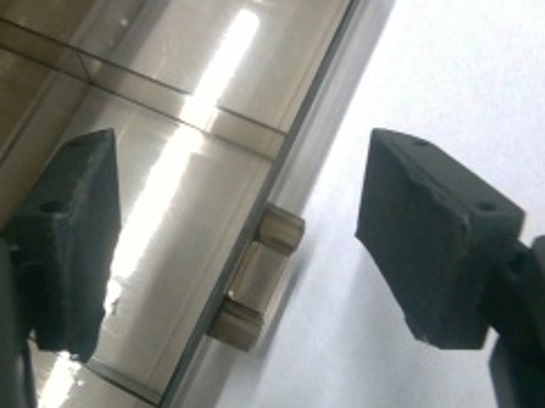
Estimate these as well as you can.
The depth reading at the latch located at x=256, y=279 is 11.4 cm.
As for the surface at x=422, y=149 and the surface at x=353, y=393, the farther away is the surface at x=353, y=393.
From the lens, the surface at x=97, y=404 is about 11.7 cm away.
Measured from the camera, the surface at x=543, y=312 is 7.0 cm away.
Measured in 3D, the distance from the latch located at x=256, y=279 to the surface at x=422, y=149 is 4.6 cm.
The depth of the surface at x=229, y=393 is 12.0 cm.
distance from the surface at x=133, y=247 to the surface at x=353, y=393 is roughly 6.8 cm
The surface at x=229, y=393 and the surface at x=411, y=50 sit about 11.5 cm from each other.
